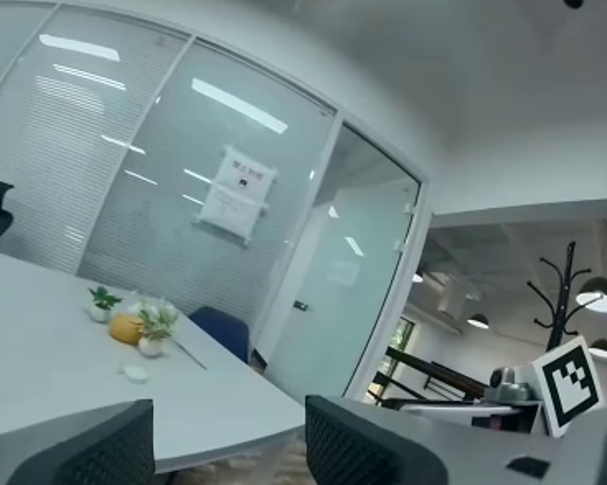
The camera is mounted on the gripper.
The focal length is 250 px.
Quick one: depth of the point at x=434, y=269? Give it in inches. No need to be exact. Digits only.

157

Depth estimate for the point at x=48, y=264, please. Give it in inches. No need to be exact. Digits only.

36

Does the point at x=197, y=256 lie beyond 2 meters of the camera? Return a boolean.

false

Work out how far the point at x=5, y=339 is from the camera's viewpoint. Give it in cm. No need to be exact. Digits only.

22

